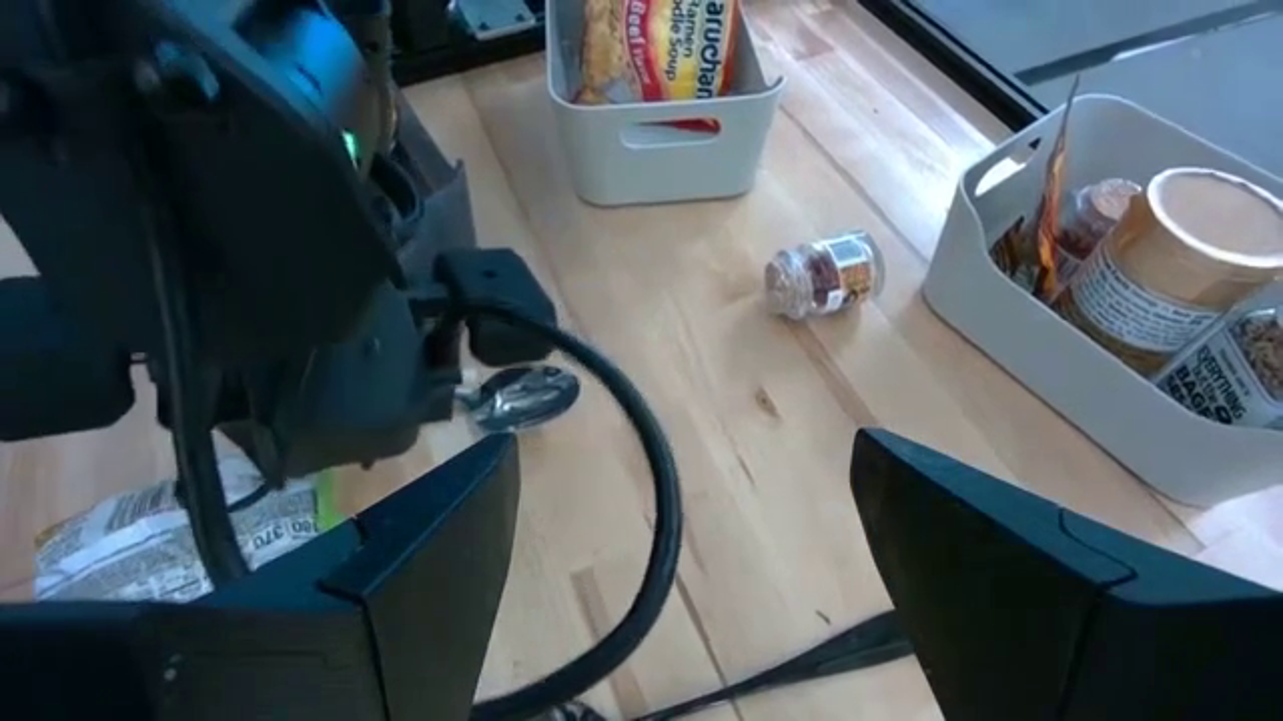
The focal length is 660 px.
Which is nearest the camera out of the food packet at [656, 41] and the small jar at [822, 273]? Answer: The small jar is closest.
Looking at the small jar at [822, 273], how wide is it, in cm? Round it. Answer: I'd estimate 4 cm.
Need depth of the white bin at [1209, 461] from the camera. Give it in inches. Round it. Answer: 11 in, roughly.
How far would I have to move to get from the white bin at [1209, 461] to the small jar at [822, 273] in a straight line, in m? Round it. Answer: About 0.19 m apart.
